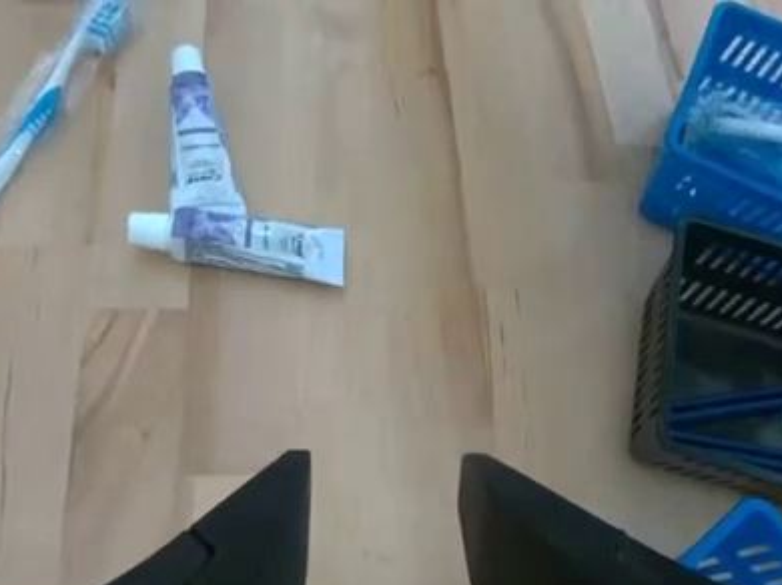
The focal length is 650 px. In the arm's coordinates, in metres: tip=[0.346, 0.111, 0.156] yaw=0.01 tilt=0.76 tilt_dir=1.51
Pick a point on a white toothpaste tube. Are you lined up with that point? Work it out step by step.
White toothpaste tube: at (203, 237)
Spot straight below the gripper: (337, 571)
Error right in the image ≈ -0.062 m
Error up in the image ≈ 0.143 m
Image right, in the arm's axes = (cos(yaw), sin(yaw)) = (cos(0.01), sin(0.01)) = (1.000, 0.010)
Image up, in the arm's axes = (-sin(yaw), cos(yaw)) = (-0.010, 1.000)
Move = error right · image right + error up · image up = -0.062 · (1.000, 0.010) + 0.143 · (-0.010, 1.000) = (-0.063, 0.142) m
Goal = tip + move = (0.346, 0.111) + (-0.063, 0.142) = (0.283, 0.253) m
Distance to move = √((-0.063)² + 0.142²) = 0.155 m
Lined up (within 0.02 m)? 0.155 ≥ 0.02, so no
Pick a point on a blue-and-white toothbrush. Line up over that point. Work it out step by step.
Blue-and-white toothbrush: at (99, 37)
Spot straight below the gripper: (337, 571)
Error right in the image ≈ -0.129 m
Error up in the image ≈ 0.273 m
Image right, in the arm's axes = (cos(yaw), sin(yaw)) = (cos(0.01), sin(0.01)) = (1.000, 0.010)
Image up, in the arm's axes = (-sin(yaw), cos(yaw)) = (-0.010, 1.000)
Move = error right · image right + error up · image up = -0.129 · (1.000, 0.010) + 0.273 · (-0.010, 1.000) = (-0.132, 0.272) m
Goal = tip + move = (0.346, 0.111) + (-0.132, 0.272) = (0.214, 0.383) m
Distance to move = √((-0.132)² + 0.272²) = 0.302 m
Lined up already (within 0.02 m)? 0.302 ≥ 0.02, so no
